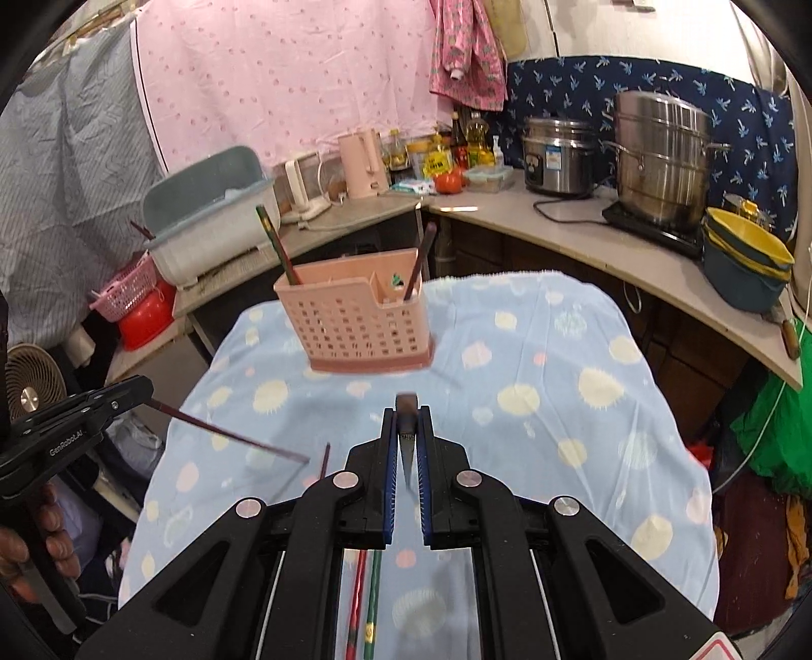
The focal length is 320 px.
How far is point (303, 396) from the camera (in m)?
0.419
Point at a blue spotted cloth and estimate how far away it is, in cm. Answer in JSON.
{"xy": [539, 379], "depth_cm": 37.0}
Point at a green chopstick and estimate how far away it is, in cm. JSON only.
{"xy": [376, 555], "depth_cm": 24.7}
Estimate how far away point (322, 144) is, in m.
0.963
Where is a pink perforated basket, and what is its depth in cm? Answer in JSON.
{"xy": [350, 317], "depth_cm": 38.5}
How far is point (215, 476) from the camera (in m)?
0.334
